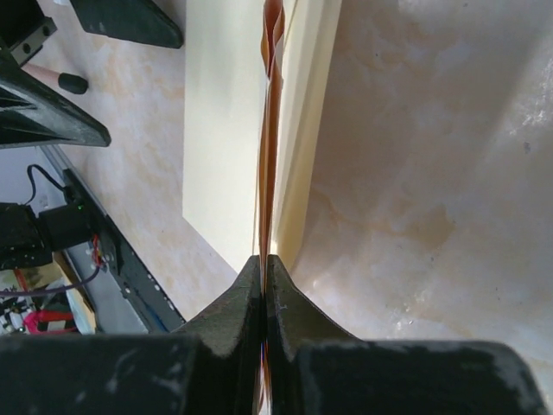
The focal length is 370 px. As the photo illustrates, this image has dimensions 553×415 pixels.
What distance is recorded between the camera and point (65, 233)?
1.701ft

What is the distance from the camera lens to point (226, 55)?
0.704 ft

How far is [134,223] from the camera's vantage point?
438 mm

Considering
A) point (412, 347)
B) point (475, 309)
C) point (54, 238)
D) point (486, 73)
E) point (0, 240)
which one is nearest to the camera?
point (412, 347)

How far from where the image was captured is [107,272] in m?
0.605

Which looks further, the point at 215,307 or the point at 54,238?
the point at 54,238

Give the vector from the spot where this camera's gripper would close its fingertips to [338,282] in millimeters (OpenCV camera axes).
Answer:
(38, 19, 56)

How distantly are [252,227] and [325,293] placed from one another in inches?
2.56

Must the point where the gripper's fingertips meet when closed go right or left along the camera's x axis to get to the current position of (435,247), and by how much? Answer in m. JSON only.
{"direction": "right", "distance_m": 0.070}

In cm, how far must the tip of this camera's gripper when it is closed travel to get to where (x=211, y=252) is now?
16.9

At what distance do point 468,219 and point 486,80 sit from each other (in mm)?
49

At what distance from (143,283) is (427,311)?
0.396 metres

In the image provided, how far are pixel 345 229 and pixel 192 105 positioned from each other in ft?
0.468

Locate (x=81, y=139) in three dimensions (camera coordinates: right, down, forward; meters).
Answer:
(-0.100, -0.035, 0.191)

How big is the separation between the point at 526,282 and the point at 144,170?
32.3 cm

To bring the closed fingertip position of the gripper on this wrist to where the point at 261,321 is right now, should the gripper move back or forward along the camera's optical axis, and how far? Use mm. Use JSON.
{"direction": "back", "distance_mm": 47}

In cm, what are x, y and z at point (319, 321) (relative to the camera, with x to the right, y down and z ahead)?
(0.9, 2.5, 8.3)

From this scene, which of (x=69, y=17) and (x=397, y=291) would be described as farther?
(x=69, y=17)

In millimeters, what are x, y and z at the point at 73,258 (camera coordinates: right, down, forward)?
(-439, 111, 798)

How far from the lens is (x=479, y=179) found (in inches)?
5.19

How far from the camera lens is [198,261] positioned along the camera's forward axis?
33.3cm

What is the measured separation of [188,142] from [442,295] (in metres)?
0.202

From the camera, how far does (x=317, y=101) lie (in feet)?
0.569

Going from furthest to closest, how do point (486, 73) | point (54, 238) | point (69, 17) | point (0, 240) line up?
1. point (54, 238)
2. point (0, 240)
3. point (69, 17)
4. point (486, 73)

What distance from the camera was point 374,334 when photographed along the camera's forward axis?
0.641 feet

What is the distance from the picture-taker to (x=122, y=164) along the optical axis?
404mm

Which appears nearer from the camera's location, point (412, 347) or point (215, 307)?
point (412, 347)
